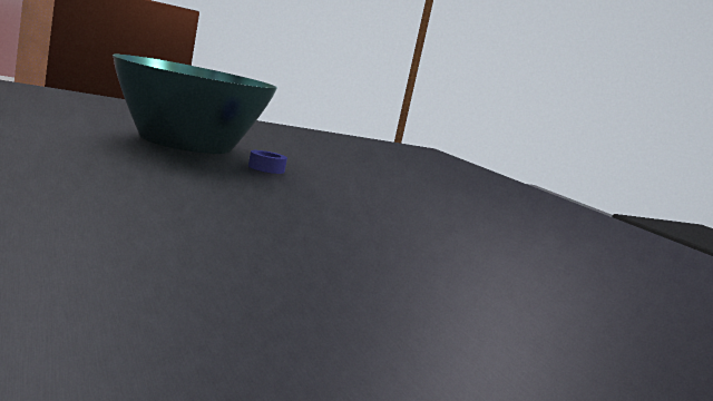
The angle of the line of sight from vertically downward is 79 deg.
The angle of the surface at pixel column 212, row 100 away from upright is 23 deg.
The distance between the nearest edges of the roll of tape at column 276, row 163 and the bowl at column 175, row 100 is 40mm.
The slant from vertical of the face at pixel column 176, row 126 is 28 deg.
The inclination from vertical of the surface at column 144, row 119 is 29 deg.
